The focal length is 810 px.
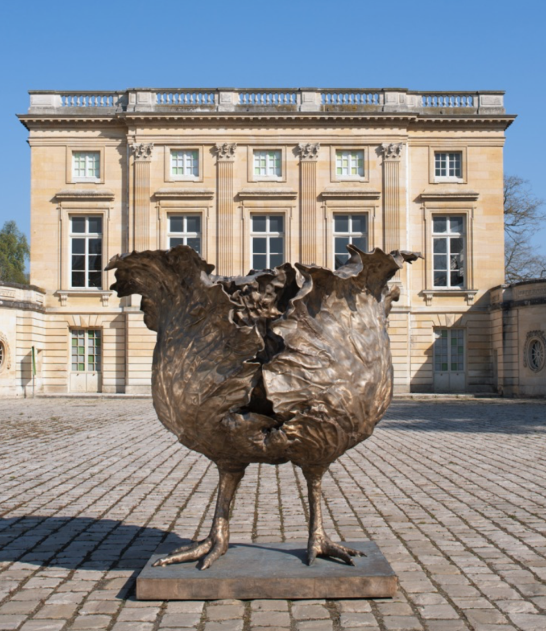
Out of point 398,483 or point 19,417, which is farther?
point 19,417

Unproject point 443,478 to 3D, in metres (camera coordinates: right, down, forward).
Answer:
(1.80, 1.73, 8.59)

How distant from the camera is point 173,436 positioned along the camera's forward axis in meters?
14.0

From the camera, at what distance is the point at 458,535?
5742mm

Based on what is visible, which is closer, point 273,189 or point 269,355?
point 269,355

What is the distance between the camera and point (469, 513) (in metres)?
6.58

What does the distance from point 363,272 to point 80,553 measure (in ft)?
8.63

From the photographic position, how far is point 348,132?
33.7 metres

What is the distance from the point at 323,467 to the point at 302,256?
96.1 feet

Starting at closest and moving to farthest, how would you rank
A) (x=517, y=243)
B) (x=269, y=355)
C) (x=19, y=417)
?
(x=269, y=355) → (x=19, y=417) → (x=517, y=243)

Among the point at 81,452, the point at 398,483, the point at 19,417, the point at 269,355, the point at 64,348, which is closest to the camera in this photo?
the point at 269,355

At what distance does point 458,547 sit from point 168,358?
2.43m

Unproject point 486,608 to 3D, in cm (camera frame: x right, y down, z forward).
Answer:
(107, 146, 405)

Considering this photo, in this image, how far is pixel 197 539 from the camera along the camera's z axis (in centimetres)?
555

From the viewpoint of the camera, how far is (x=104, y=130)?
33750 mm

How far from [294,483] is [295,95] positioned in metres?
28.0

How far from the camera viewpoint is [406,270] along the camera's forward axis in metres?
33.2

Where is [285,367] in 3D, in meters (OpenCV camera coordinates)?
(0.06, 0.26, 4.07)

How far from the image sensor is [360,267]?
4246 mm

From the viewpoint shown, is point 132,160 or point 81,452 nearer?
point 81,452

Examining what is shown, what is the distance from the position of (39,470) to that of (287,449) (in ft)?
19.3

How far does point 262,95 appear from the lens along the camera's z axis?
112 feet

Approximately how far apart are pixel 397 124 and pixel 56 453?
84.7ft
